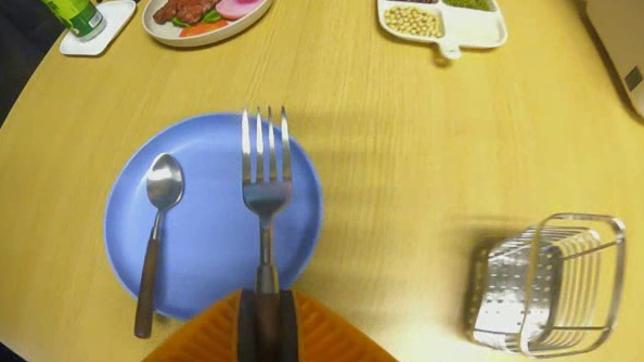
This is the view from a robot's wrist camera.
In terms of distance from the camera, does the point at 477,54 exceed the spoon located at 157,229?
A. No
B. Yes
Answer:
B
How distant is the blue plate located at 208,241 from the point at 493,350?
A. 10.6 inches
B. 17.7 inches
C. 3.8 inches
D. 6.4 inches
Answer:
A
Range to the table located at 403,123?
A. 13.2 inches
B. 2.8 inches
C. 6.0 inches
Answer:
A
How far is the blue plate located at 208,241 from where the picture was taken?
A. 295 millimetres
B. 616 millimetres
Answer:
A
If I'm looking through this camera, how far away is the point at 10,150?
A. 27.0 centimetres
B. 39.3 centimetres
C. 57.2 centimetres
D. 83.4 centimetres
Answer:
B
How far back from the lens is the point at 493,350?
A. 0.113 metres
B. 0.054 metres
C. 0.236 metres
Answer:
C
